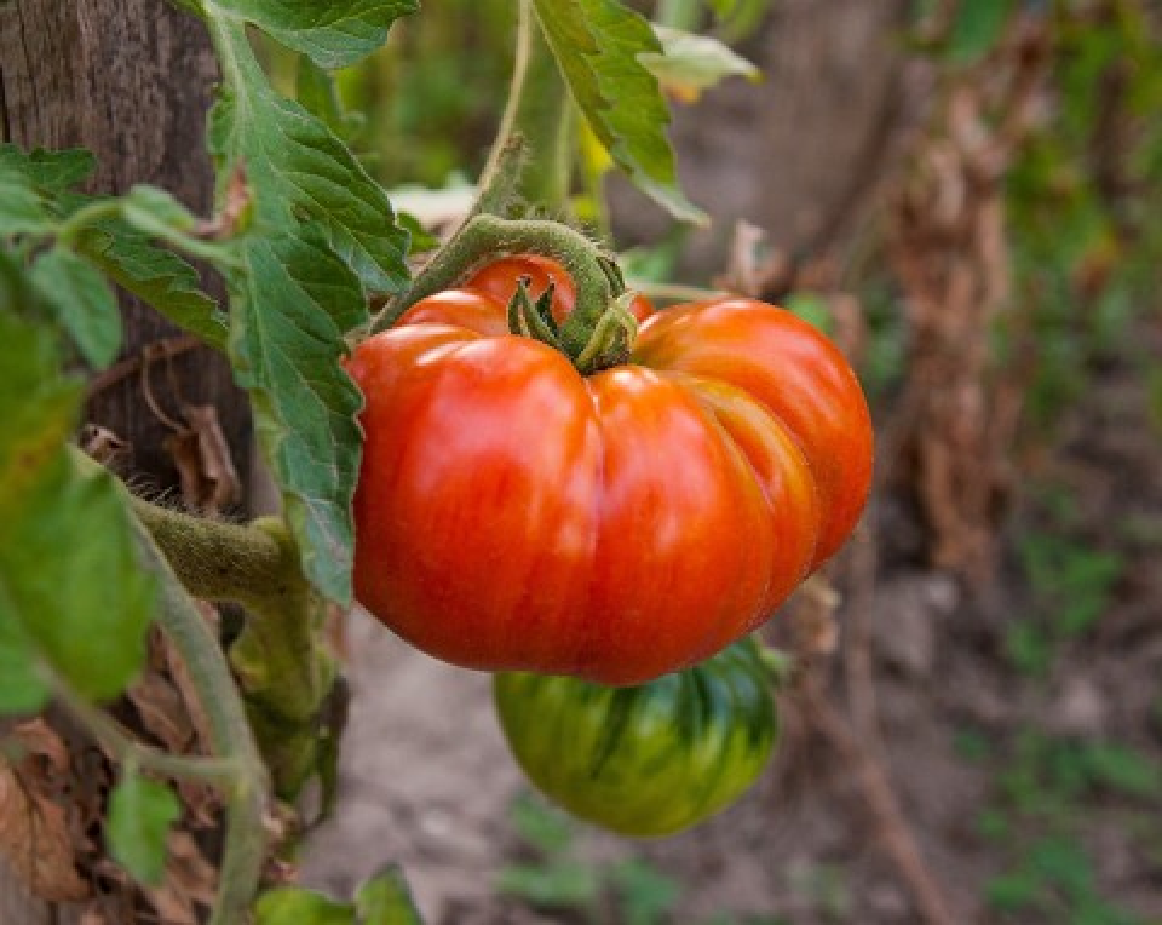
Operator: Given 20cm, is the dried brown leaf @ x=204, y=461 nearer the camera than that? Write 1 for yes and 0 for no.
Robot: 0
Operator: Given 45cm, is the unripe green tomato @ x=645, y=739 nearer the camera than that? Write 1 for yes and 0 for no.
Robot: 0
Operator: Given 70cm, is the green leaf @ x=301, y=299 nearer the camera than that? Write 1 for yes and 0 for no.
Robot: 1
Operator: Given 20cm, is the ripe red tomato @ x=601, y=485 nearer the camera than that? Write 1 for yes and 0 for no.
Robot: 0
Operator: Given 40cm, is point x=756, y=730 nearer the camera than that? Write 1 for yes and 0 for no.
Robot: 0
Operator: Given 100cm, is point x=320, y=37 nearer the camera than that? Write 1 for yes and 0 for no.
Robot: 1
